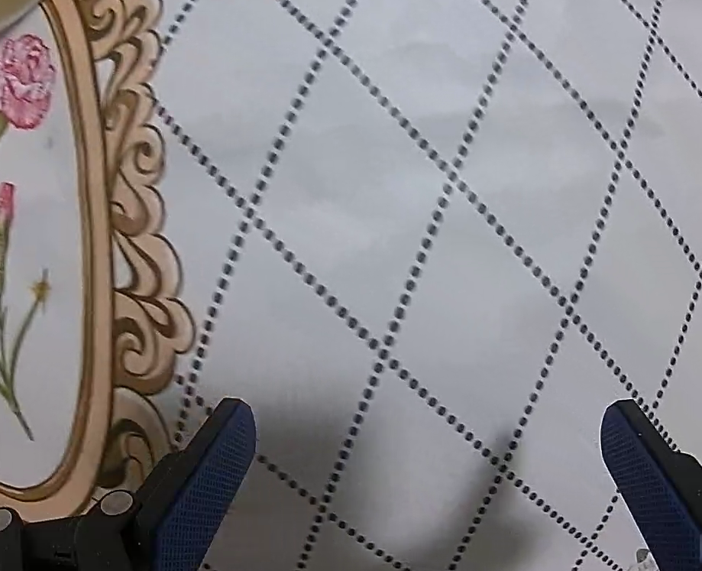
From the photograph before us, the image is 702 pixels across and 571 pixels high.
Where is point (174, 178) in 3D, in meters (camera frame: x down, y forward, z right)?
(-0.035, 0.149, -0.061)

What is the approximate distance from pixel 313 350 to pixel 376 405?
2.8cm

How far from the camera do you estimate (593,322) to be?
6.13 inches

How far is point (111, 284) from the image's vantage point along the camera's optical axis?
0.495 feet

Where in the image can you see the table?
[431, 137]

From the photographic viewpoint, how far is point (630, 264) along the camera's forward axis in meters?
0.154

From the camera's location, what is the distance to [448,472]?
0.520ft

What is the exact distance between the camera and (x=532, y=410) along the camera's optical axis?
157mm

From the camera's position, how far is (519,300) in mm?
155

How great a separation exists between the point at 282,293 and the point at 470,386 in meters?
0.071

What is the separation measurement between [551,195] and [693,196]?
0.069 metres

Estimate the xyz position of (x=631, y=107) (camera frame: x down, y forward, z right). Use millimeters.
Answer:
(-70, 150, 107)

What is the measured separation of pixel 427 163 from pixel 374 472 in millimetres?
108

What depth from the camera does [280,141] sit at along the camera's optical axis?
14.9 cm

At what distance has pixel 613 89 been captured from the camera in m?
0.149
